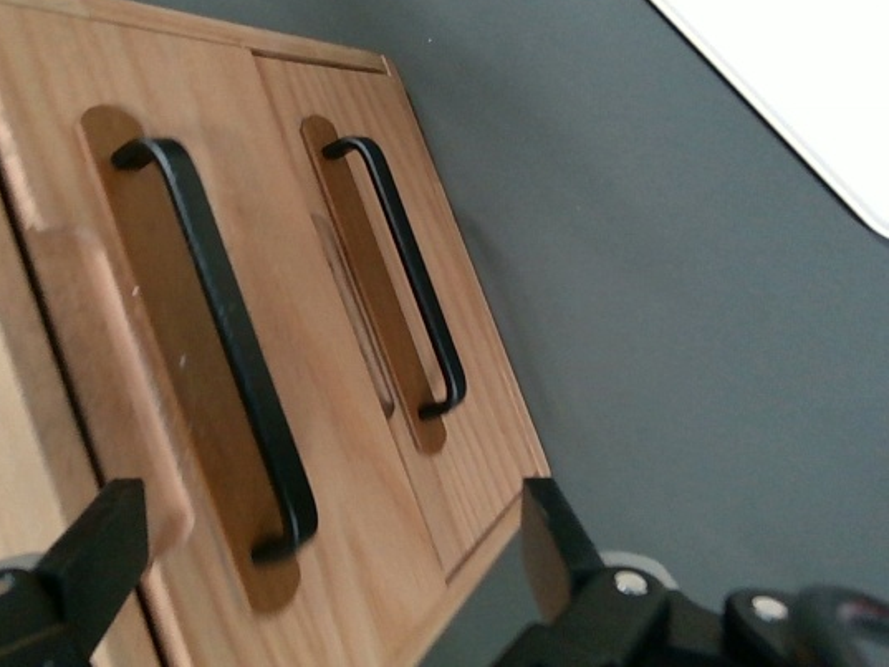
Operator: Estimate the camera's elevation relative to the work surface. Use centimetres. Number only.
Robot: 43.4
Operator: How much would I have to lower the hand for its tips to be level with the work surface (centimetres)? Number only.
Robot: 32.3
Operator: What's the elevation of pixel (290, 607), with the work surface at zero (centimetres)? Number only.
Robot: 27.4
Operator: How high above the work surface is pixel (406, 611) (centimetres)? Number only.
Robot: 20.8
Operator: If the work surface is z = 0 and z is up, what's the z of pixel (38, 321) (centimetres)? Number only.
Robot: 32.5
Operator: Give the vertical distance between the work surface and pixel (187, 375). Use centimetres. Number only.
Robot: 28.3
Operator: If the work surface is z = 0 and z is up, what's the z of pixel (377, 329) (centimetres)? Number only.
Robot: 14.8
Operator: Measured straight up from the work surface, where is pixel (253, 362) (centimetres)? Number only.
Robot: 27.2
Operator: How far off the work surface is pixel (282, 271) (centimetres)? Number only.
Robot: 20.6
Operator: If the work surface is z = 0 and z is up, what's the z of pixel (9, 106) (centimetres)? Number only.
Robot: 31.3
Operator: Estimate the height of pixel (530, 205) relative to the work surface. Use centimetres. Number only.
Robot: 0.0
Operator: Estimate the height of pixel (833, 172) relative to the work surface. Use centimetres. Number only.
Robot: 0.0
